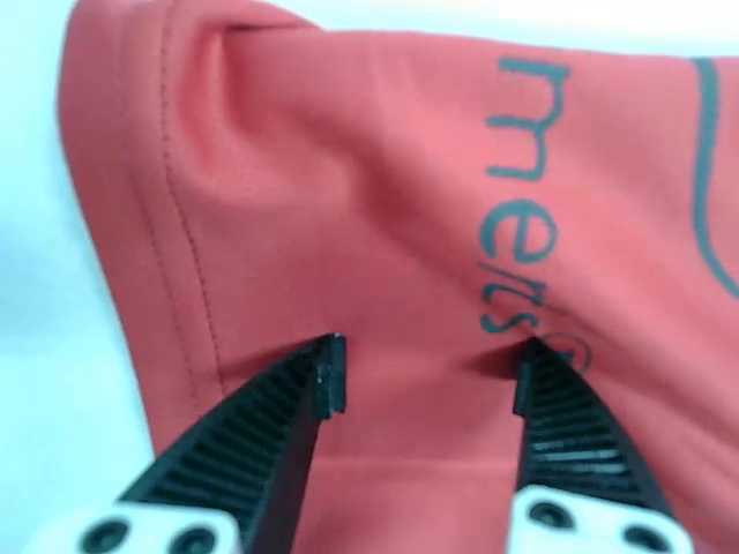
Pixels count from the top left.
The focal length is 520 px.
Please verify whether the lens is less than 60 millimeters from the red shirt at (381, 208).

no

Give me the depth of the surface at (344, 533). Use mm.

roughly 144 millimeters

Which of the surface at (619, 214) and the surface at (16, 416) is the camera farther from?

the surface at (16, 416)

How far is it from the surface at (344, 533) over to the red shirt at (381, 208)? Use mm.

roughly 93 millimeters

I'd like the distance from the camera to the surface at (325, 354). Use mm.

roughly 115 millimeters

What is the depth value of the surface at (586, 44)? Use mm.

roughly 97 millimeters

